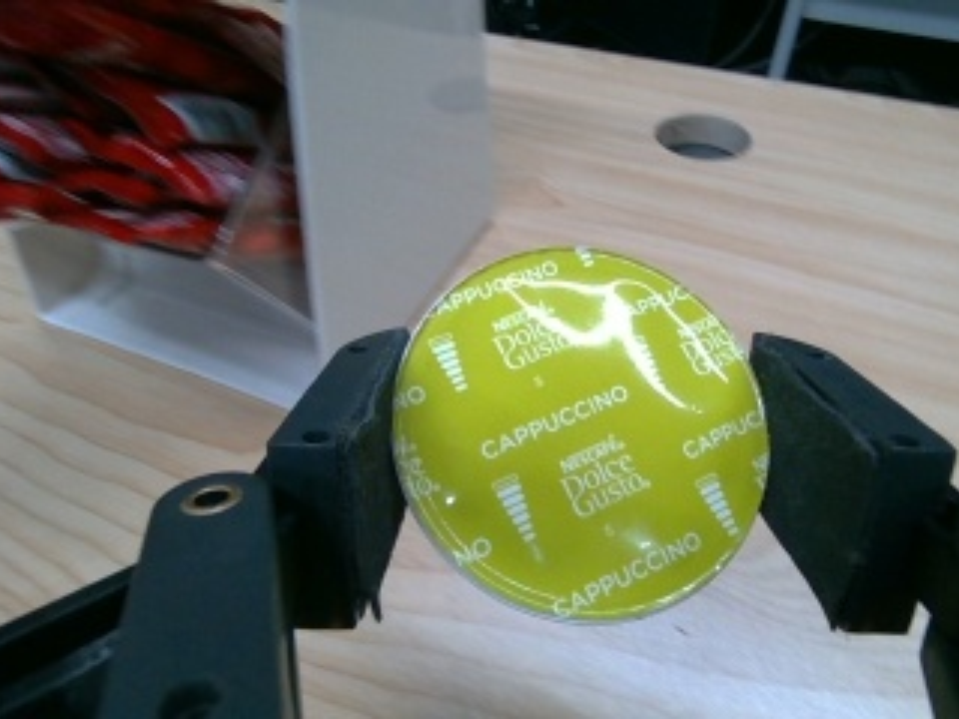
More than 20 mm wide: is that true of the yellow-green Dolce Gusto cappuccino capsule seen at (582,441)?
yes

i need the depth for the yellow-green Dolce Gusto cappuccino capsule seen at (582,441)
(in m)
approx. 0.077 m

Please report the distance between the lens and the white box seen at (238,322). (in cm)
approx. 24.5 cm

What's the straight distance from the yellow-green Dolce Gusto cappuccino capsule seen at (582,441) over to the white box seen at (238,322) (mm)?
approx. 205 mm

